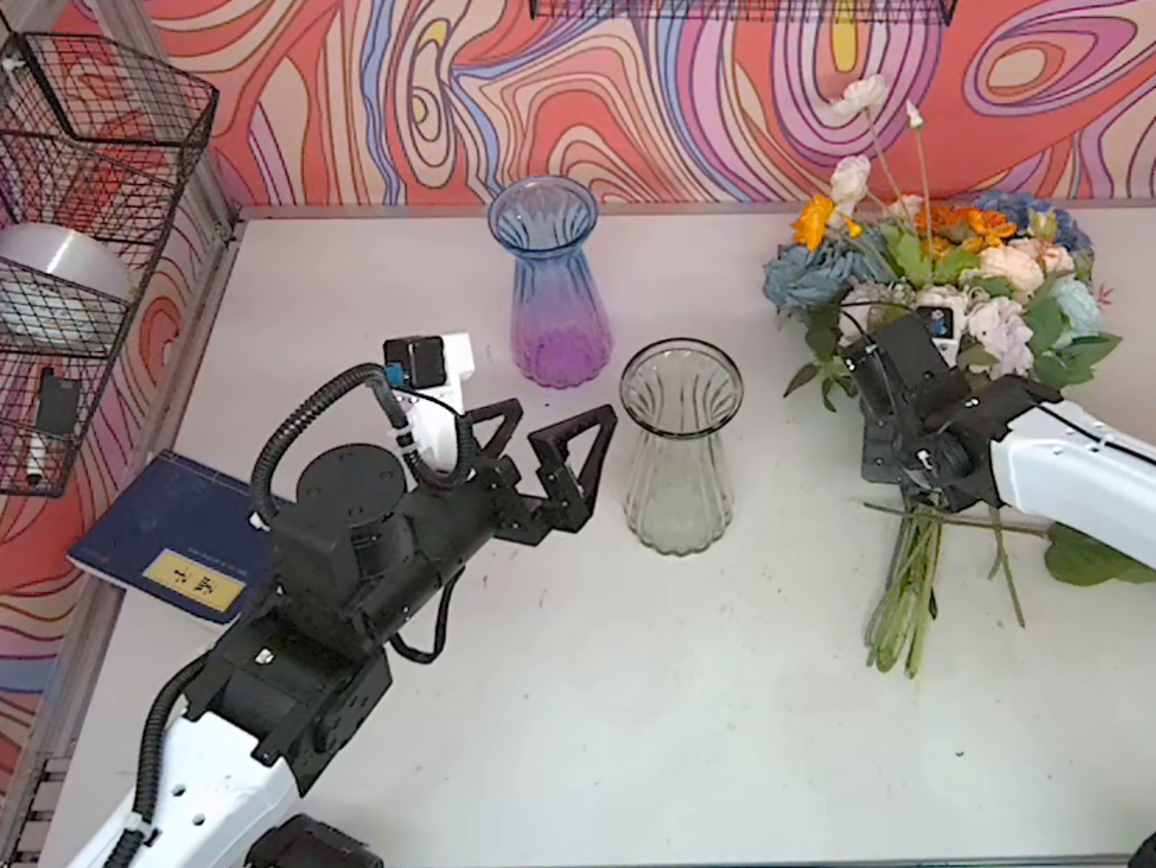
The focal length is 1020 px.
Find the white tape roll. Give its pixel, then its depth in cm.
(59, 287), 71.2 cm
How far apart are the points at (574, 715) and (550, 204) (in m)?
0.460
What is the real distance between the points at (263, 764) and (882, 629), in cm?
55.0
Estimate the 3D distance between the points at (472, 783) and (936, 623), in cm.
42.1
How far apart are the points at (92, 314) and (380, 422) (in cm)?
28.0
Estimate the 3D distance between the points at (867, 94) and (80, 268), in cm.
71.8
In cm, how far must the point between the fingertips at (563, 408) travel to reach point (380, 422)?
15.0
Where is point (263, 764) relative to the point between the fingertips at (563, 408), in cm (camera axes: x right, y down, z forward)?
-12.5, 15.2, -22.3
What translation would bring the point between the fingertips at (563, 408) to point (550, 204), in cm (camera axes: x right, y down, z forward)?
-3.7, -17.1, 25.1
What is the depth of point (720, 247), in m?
1.259
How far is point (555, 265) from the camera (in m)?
0.931
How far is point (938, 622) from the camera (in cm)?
91.0
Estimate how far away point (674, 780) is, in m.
0.825
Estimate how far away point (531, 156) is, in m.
1.229
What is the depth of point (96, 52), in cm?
84.2
